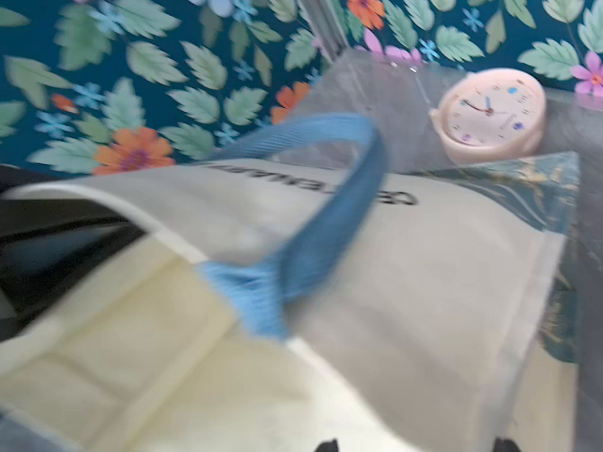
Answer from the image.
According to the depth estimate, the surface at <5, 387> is 210 millimetres from the camera.
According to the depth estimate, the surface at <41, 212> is 184 millimetres from the camera.
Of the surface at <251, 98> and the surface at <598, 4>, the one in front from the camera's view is the surface at <598, 4>.
